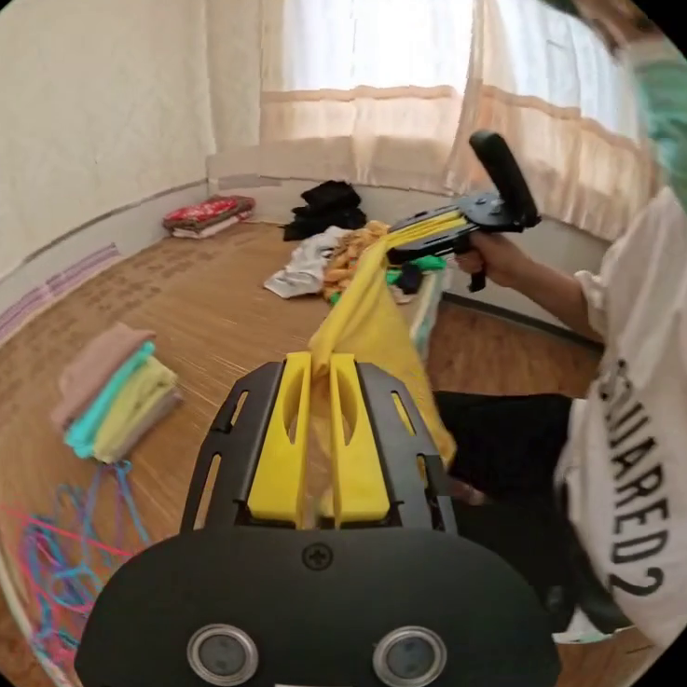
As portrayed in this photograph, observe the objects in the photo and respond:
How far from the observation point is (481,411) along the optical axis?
1.339ft

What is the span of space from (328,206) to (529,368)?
1365mm

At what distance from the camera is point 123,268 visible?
1130 mm

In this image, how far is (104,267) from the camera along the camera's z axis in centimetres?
115.2

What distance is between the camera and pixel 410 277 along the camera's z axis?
86.5 centimetres

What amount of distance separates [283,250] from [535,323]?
1648 mm

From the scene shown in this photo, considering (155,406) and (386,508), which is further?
(155,406)

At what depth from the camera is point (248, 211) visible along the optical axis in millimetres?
1611

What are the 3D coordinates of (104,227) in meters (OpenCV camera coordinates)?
(-1.435, -0.730, 1.097)

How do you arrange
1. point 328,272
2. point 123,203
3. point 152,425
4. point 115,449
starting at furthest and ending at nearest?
point 123,203, point 328,272, point 152,425, point 115,449

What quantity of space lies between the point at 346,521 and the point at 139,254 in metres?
1.880

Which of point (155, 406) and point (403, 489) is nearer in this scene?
point (403, 489)

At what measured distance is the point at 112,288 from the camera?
95.8 cm

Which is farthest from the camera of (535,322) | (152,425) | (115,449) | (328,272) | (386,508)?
(535,322)

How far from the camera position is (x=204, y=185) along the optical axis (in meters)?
1.643

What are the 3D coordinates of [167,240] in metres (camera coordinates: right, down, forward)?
(-1.167, -0.709, 1.444)

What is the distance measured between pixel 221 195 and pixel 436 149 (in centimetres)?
150.1

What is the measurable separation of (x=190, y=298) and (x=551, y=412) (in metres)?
1.058

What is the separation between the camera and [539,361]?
1299mm

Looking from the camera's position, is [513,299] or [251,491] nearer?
[251,491]

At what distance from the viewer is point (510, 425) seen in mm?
365

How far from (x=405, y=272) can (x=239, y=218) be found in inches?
50.53

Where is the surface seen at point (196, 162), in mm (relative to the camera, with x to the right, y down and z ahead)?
(-1075, -1377, 1512)
